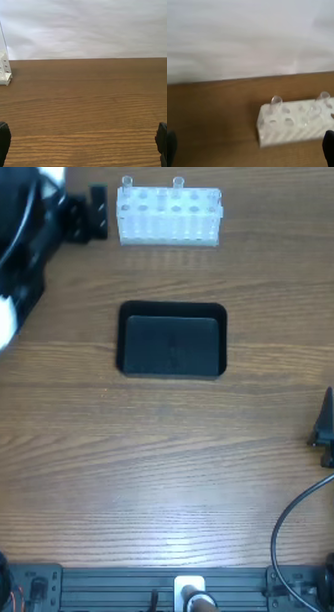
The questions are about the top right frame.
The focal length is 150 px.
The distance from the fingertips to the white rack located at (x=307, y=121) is 8 inches.
